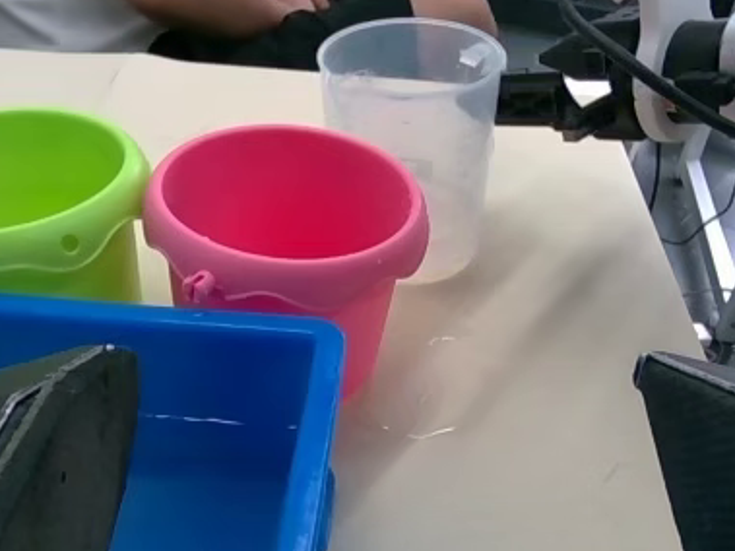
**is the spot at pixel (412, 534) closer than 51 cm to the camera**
yes

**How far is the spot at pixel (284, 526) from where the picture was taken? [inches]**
approx. 8.0 in

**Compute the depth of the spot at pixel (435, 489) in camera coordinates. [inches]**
approx. 12.5 in

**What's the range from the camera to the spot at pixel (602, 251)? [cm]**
approx. 47.9 cm

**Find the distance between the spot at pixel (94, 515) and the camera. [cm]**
approx. 7.7 cm

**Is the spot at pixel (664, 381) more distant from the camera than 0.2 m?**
no

